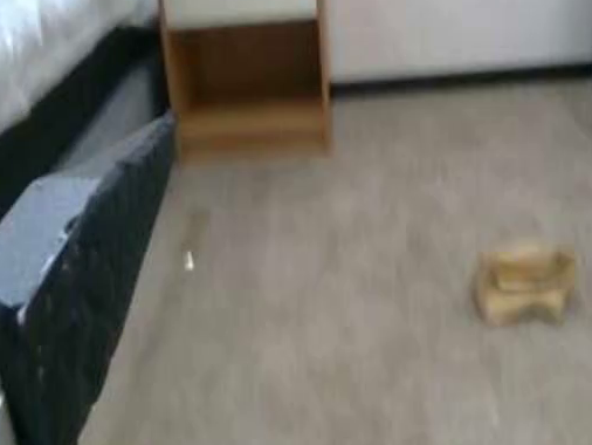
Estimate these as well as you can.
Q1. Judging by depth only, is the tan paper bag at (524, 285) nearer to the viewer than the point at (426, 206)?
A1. Yes

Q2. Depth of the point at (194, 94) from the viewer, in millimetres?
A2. About 1645 millimetres

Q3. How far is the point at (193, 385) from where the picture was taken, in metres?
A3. About 0.917 metres

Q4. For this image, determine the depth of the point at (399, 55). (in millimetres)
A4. About 1721 millimetres

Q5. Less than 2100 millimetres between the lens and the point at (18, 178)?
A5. Yes

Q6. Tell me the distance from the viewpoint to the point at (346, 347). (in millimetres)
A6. About 942 millimetres

